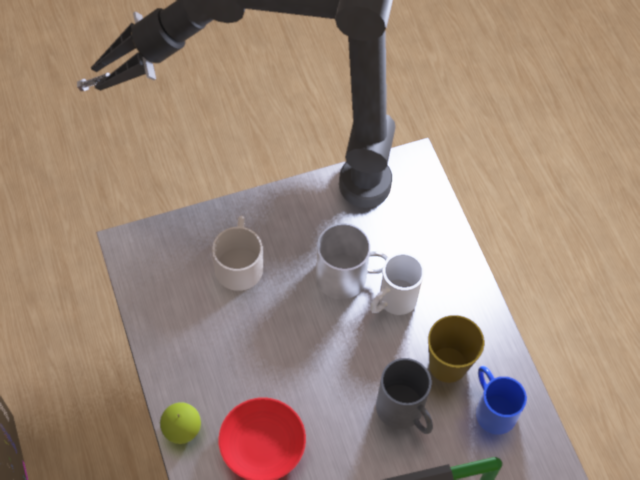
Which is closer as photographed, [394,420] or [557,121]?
[394,420]

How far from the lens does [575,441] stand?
8.452ft

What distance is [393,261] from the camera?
188.4 centimetres

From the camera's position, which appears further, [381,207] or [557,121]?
[557,121]

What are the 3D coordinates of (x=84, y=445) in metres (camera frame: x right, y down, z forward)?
(-0.532, 0.464, 2.540)

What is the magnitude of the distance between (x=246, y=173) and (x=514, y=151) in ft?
2.310

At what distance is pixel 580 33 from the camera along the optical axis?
10.316 ft

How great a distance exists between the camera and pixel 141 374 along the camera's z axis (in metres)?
1.859

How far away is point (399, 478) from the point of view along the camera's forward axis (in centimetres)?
136.6

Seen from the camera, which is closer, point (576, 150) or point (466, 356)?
point (466, 356)

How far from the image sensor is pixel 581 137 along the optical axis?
2.977 meters

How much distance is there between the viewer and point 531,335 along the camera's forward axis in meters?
2.700

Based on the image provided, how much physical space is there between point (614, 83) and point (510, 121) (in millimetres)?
323

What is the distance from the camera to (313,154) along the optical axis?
2929 millimetres

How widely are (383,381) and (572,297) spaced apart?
1088 millimetres

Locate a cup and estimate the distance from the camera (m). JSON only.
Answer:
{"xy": [454, 347], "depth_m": 1.888}

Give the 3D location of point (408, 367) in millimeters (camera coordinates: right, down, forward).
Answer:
(141, 203, 1790)

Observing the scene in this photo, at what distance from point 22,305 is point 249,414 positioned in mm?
1074
